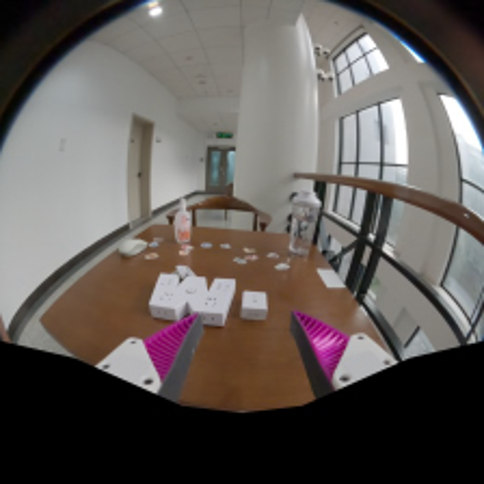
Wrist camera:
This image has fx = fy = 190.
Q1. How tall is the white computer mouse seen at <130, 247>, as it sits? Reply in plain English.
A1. The white computer mouse seen at <130, 247> rises 36 millimeters from the table.

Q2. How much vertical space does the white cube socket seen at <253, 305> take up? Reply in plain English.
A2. As it sits, the white cube socket seen at <253, 305> is 29 millimeters tall.

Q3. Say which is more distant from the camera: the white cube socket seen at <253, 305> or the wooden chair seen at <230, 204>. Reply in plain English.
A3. Of the white cube socket seen at <253, 305> and the wooden chair seen at <230, 204>, the one sitting further away is the wooden chair.

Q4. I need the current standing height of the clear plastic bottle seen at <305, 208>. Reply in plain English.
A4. The clear plastic bottle seen at <305, 208> stands 192 millimeters high.

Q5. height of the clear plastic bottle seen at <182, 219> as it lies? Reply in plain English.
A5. As it sits, the clear plastic bottle seen at <182, 219> is 113 millimeters tall.

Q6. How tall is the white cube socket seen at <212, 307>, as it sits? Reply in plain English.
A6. The white cube socket seen at <212, 307> stands 34 millimeters high.

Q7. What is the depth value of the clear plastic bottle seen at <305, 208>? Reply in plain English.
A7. Relative to the camera, the clear plastic bottle seen at <305, 208> sits at a depth of 530 millimeters.

